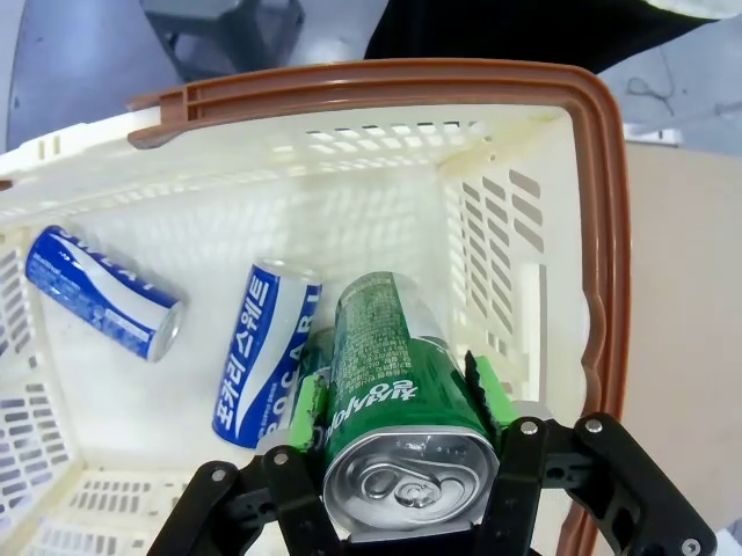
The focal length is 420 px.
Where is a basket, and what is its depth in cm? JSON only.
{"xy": [467, 176], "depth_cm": 25.2}
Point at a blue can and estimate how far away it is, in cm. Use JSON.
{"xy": [282, 294], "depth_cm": 26.2}
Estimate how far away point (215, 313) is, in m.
0.311
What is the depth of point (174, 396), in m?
0.318
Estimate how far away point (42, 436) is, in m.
0.268
